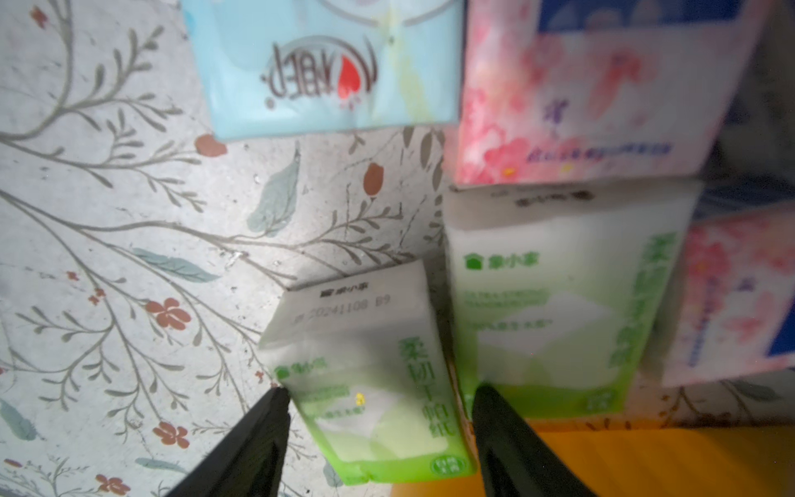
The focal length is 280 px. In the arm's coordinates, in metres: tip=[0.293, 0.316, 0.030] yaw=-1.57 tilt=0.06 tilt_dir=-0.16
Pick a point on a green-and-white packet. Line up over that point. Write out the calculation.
Green-and-white packet: at (369, 388)
Going straight down, the gripper lands at: (387, 402)
Error right in the image ~ -0.005 m
Error up in the image ~ 0.012 m
Image right, in the arm's axes = (cos(yaw), sin(yaw)) = (cos(-1.57), sin(-1.57)) = (0.001, -1.000)
Image up, in the arm's axes = (-sin(yaw), cos(yaw)) = (1.000, 0.001)
Move = error right * image right + error up * image up = -0.005 * (0.001, -1.000) + 0.012 * (1.000, 0.001) = (0.012, 0.005) m
Target = tip + move = (0.293, 0.316) + (0.012, 0.005) = (0.305, 0.321) m
Distance to move = sqrt(0.012**2 + 0.005**2) = 0.013 m
Already lined up (within 0.02 m)? 0.013 < 0.02, so yes
